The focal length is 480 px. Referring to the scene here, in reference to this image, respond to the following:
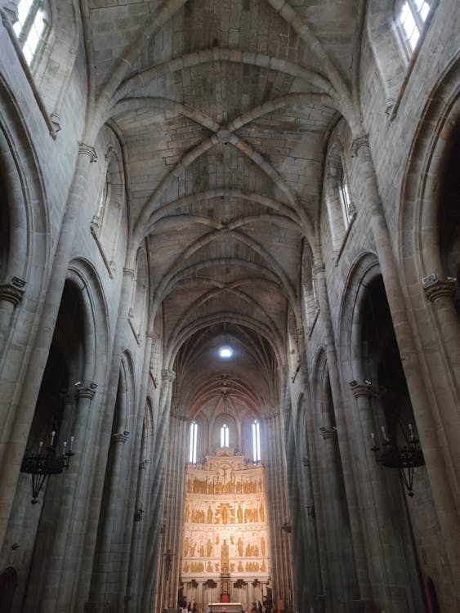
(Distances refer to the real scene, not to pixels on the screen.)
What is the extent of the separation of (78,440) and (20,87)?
7.61 m

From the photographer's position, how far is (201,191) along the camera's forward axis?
58.3 feet

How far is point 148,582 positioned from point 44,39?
63.9 feet

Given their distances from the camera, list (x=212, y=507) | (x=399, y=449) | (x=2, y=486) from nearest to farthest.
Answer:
(x=2, y=486)
(x=399, y=449)
(x=212, y=507)

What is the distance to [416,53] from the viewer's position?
8.58 m

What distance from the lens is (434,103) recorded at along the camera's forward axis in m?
7.98

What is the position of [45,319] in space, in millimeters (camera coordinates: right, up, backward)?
(-3242, -222, -8414)

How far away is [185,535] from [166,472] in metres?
6.82

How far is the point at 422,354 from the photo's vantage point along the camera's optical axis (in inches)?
306

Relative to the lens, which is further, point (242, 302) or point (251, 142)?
point (242, 302)

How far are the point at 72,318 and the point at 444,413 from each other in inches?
375

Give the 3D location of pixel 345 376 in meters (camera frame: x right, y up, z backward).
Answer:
(3.13, -1.90, -13.03)

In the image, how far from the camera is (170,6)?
11633mm

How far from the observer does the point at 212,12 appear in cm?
1241

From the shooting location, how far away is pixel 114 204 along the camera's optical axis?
599 inches

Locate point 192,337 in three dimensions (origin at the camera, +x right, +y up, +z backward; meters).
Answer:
(-2.33, -1.90, -29.69)

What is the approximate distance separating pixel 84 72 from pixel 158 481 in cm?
1681

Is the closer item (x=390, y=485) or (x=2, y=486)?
(x=2, y=486)

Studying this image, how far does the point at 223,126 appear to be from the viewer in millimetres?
15250

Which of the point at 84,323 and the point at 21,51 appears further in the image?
the point at 84,323

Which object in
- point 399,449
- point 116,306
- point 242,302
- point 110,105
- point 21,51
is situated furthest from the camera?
point 242,302

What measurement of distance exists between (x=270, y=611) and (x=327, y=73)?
90.8 feet

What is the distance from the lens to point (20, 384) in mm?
7582
